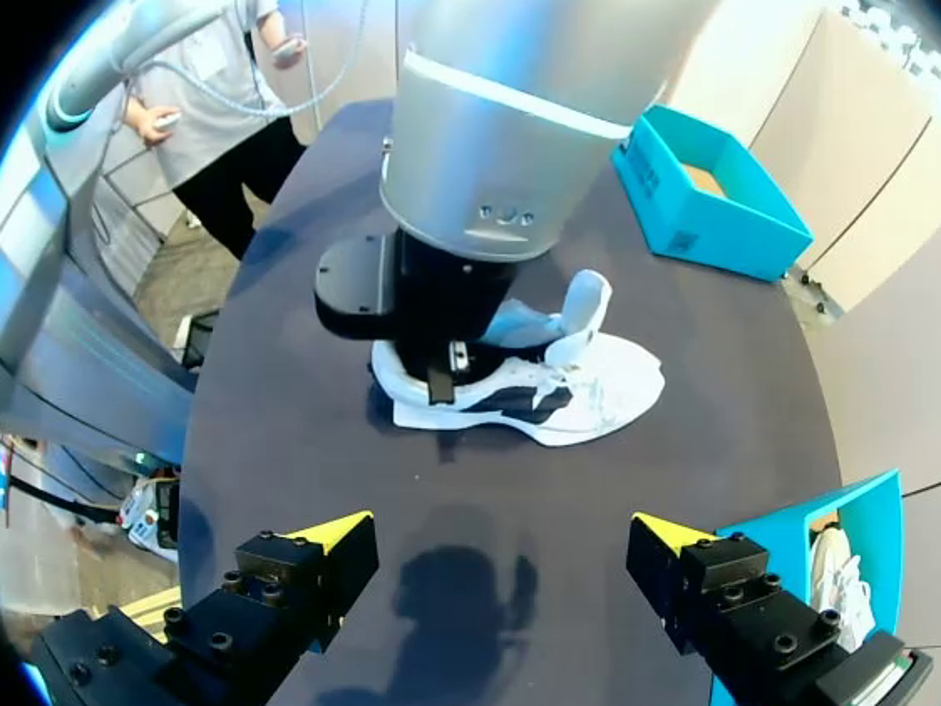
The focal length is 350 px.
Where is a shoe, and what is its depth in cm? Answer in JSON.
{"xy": [593, 382], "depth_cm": 31.6}
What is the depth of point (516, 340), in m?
0.306
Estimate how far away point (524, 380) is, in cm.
28.8
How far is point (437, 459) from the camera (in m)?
0.342
